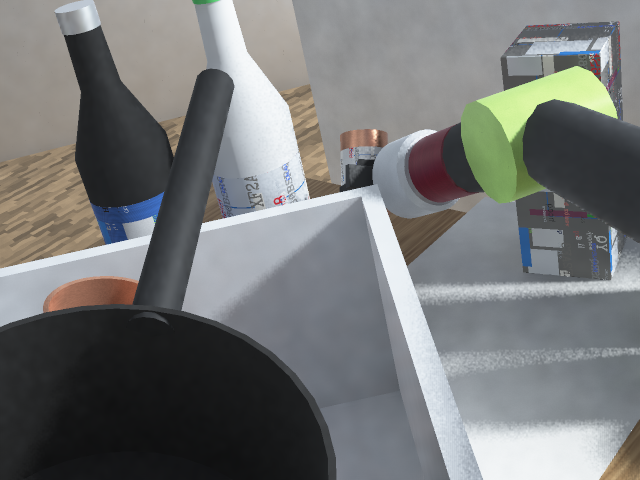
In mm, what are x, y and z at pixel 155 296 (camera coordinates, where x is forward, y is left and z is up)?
(393, 71, -25)

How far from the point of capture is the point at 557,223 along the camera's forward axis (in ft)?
2.460

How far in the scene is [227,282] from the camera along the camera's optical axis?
624mm

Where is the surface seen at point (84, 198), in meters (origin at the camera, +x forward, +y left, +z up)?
(2.730, 0.711, 0.125)

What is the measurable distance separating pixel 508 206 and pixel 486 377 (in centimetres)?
26.4

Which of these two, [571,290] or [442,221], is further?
[442,221]

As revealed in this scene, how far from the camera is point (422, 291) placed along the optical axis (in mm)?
798

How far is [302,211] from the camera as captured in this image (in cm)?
60.3

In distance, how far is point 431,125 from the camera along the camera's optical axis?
111.8cm

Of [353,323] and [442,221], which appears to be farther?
[442,221]

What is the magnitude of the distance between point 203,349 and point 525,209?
0.433 meters

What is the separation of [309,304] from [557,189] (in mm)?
202

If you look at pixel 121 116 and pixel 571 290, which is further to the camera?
pixel 571 290

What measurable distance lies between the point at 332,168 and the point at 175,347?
0.906m

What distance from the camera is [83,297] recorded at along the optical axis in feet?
1.747

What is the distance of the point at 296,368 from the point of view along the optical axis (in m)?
0.664

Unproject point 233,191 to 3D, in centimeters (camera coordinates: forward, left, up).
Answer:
(72.6, 6.9, 3.9)

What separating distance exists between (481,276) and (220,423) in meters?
0.432

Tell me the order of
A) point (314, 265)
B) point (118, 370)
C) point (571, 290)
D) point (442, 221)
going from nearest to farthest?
point (118, 370) < point (314, 265) < point (571, 290) < point (442, 221)

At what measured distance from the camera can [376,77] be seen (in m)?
1.141

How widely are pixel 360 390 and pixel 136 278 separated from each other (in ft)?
0.619

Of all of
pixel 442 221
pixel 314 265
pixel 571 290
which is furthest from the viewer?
pixel 442 221

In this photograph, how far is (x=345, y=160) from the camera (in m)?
0.781
